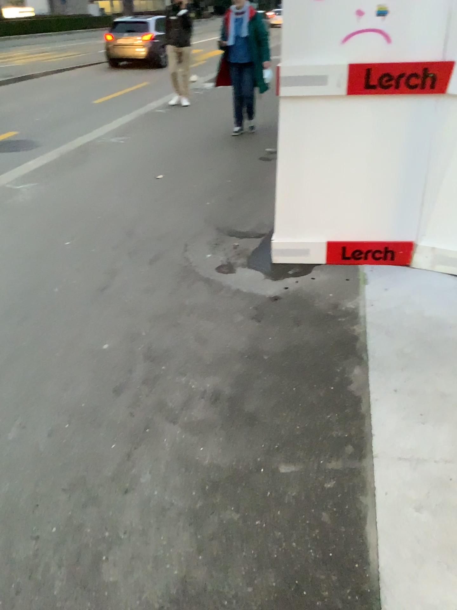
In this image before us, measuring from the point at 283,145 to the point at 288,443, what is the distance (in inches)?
66.7

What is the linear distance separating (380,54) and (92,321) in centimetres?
199

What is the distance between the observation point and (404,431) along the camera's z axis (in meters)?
1.86

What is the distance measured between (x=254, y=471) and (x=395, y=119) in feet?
6.39

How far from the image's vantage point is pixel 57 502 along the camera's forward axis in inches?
64.9

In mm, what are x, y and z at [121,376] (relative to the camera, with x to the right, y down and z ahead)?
(-471, 346, 2240)

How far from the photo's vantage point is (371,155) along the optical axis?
2.76 metres

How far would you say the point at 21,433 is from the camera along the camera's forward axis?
196cm

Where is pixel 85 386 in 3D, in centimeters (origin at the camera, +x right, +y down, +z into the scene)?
(-62, 38, 219)

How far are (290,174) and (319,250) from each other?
1.64ft

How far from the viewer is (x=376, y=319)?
253cm

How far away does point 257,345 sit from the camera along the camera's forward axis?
2.38m

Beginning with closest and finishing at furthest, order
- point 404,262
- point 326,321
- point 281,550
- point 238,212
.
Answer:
point 281,550, point 326,321, point 404,262, point 238,212

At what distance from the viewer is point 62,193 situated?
15.3 feet

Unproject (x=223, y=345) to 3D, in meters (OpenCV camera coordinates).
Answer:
(-0.02, 0.22, 2.40)

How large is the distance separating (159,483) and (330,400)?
2.47 ft

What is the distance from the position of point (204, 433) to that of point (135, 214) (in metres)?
2.57

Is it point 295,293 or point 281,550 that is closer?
point 281,550

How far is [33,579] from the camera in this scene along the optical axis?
1414 millimetres

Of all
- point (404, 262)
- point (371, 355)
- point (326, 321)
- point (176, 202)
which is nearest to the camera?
point (371, 355)

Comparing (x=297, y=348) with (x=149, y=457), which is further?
(x=297, y=348)

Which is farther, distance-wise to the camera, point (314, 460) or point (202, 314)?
point (202, 314)

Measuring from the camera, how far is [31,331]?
262 centimetres
